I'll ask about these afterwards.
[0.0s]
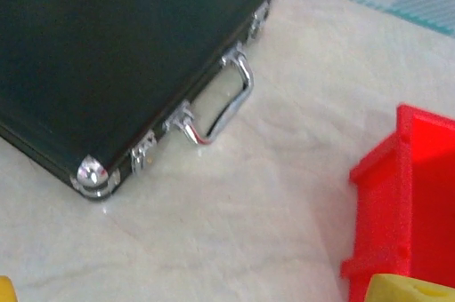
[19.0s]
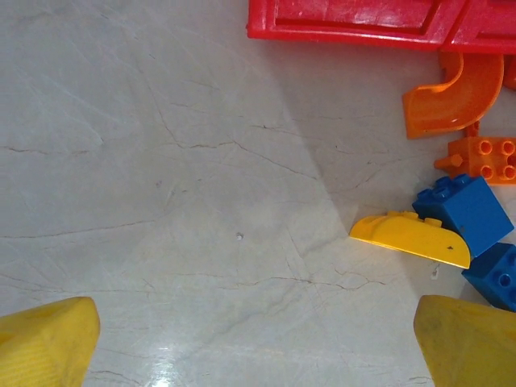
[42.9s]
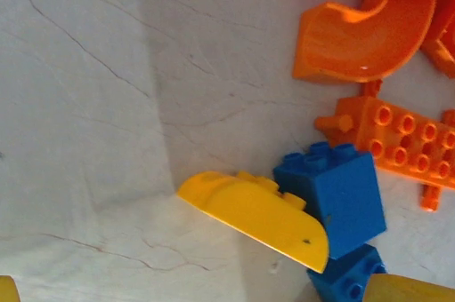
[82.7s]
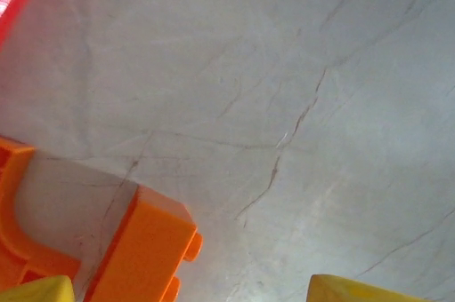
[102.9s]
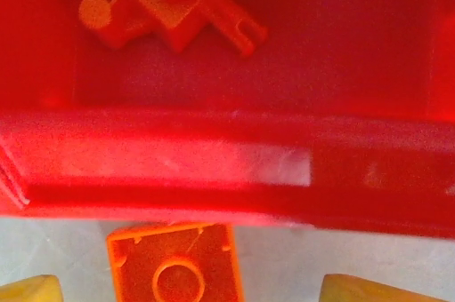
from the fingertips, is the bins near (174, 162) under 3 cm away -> Nope
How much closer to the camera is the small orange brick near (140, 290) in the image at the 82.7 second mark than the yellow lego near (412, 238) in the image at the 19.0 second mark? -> 7.8 cm
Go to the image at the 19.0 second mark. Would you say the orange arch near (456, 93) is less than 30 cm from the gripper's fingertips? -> Yep
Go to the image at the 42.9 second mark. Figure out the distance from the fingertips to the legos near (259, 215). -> 5.1 cm
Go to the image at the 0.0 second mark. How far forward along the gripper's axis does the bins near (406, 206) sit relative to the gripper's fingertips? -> 12.9 cm
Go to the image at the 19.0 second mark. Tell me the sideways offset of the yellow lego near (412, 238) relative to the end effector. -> 9.1 cm to the right
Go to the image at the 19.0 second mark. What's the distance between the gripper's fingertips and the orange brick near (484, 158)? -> 19.4 cm
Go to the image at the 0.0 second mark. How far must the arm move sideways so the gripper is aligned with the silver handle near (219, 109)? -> 3.2 cm to the right
